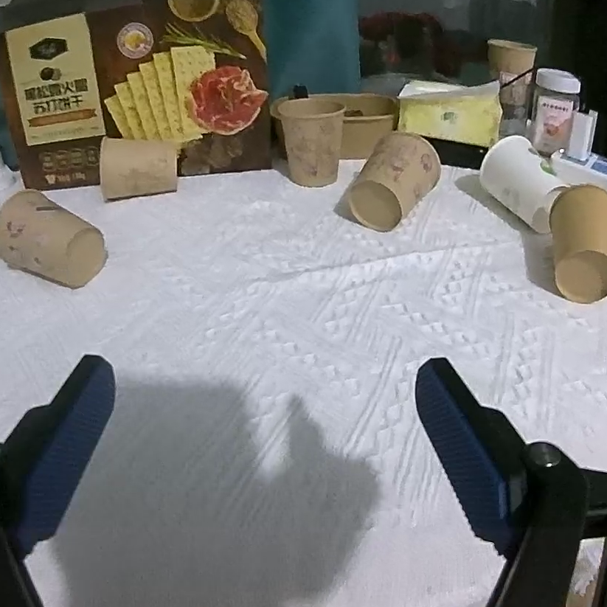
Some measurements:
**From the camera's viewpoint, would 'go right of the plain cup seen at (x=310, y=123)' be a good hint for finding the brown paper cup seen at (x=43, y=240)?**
no

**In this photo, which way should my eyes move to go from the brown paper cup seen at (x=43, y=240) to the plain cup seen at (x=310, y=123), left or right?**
right

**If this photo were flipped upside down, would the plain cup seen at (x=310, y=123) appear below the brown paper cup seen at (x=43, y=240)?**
yes

